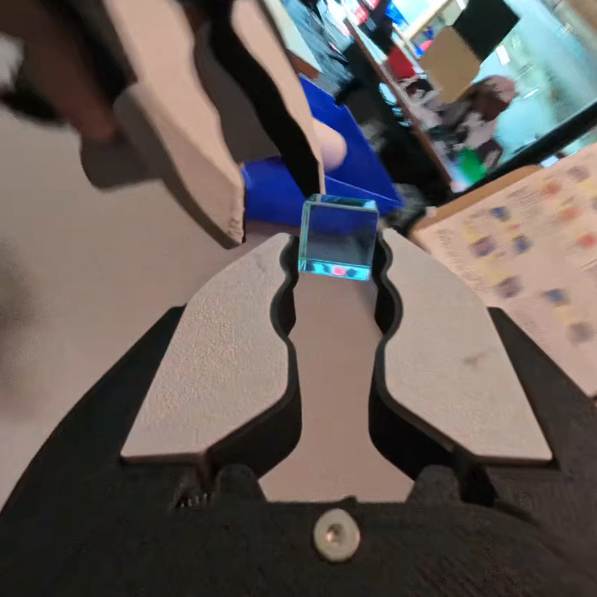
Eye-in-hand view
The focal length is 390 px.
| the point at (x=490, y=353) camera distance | 3.1 in |
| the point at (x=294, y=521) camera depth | 2.2 in |
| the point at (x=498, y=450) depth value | 2.5 in |
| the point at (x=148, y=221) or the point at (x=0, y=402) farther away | the point at (x=148, y=221) |
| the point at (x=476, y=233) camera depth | 20.2 in |
